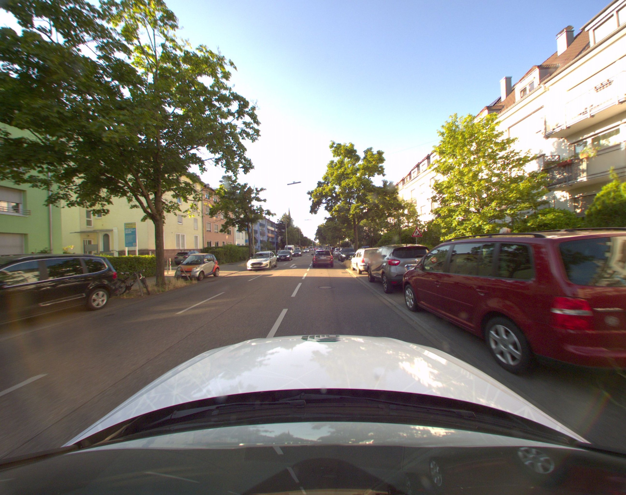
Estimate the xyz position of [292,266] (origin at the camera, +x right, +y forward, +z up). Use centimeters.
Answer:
(-214, 2027, -179)

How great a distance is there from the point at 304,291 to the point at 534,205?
13.5m

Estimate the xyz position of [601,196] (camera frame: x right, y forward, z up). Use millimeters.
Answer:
(11250, 9279, 1932)

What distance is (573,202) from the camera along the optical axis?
13.1 meters

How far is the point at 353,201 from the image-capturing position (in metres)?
19.3

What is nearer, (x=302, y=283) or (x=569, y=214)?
(x=302, y=283)

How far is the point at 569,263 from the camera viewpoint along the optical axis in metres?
2.31

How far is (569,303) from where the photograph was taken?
7.47ft

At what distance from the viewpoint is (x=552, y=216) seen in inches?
432

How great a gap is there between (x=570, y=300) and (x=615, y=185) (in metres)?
11.7

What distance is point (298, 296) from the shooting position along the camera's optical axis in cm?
748

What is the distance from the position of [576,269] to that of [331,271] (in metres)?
13.7

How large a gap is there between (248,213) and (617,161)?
26.3m

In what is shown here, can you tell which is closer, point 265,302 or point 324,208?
point 265,302

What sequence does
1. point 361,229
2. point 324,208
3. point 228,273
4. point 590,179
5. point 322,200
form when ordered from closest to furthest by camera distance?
1. point 590,179
2. point 228,273
3. point 322,200
4. point 324,208
5. point 361,229

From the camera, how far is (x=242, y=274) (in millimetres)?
16591

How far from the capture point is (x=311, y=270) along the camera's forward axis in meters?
17.0

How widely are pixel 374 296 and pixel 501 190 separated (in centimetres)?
980

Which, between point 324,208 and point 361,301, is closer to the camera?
point 361,301

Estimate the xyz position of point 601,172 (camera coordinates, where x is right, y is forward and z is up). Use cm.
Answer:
(1300, 1072, 331)

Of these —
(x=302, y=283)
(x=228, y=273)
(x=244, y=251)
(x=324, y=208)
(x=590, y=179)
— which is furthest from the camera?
(x=244, y=251)

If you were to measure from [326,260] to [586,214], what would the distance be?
13668 mm

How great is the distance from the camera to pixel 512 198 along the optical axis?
11363 millimetres
